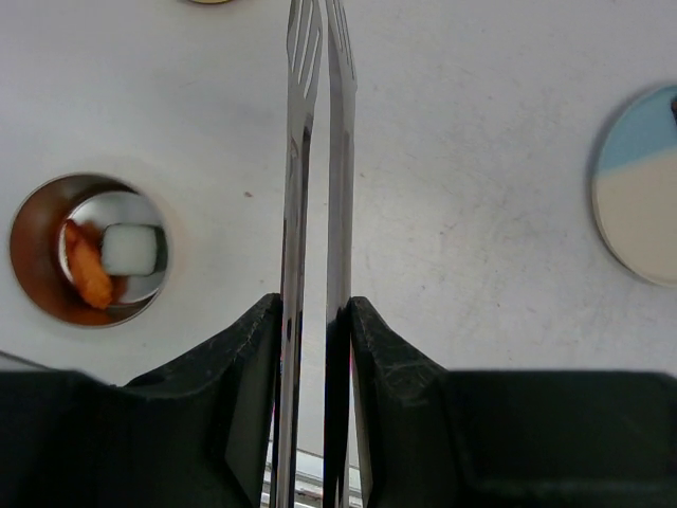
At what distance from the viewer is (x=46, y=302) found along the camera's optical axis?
310 millimetres

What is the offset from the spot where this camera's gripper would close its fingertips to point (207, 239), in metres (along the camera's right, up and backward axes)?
(-0.105, 0.033, -0.225)

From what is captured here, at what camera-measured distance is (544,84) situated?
1.326ft

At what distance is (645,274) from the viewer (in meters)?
0.43

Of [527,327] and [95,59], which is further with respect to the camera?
[527,327]

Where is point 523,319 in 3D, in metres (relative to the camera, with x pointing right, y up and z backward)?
(0.196, -0.062, -0.420)

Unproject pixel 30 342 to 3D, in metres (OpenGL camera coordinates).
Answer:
(-0.264, -0.074, -0.361)

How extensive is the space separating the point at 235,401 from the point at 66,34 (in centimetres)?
40.3

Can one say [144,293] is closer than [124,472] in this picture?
No

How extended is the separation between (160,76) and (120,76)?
0.110ft

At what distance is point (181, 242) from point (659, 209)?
477 millimetres

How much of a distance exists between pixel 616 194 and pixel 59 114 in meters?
0.53

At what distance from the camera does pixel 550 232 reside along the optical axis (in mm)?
417

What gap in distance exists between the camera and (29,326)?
36.0 centimetres

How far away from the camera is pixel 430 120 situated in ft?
1.29

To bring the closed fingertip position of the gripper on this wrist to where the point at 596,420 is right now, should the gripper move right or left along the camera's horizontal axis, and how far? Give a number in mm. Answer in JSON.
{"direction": "right", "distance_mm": 25}

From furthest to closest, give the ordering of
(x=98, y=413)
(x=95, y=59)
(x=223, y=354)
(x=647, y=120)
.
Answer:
(x=647, y=120)
(x=95, y=59)
(x=223, y=354)
(x=98, y=413)

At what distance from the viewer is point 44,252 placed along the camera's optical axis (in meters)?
0.33

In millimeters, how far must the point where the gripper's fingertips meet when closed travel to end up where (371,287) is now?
252

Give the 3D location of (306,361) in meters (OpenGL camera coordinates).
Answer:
(-0.023, -0.098, -0.395)

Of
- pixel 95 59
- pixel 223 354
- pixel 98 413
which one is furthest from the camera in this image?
pixel 95 59

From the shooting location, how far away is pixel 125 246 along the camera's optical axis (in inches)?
13.00

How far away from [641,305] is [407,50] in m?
0.36

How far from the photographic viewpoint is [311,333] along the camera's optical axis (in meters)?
0.39

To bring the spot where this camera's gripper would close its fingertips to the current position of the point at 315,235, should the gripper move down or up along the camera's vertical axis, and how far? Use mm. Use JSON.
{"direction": "up", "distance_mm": 38}

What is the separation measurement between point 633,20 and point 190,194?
464mm
